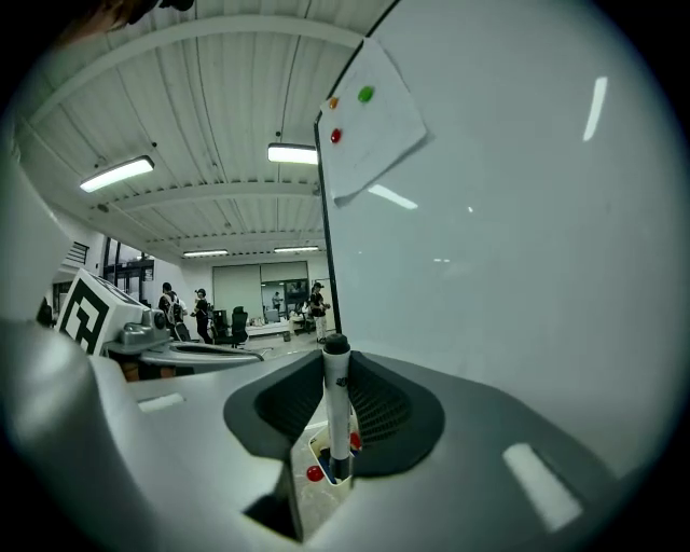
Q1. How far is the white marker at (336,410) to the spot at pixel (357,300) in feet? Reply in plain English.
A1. Looks like 0.6 ft.

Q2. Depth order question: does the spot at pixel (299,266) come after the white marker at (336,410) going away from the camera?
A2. Yes.

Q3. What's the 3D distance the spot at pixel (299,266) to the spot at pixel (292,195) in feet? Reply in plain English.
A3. My estimate is 7.8 ft.

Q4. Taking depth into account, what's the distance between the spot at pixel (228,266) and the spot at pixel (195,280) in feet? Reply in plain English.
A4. Close to 3.2 ft.

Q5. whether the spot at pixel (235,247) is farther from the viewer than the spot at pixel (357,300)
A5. Yes.

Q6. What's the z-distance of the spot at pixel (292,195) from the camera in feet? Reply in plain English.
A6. The camera is 7.1 ft from the spot at pixel (292,195).

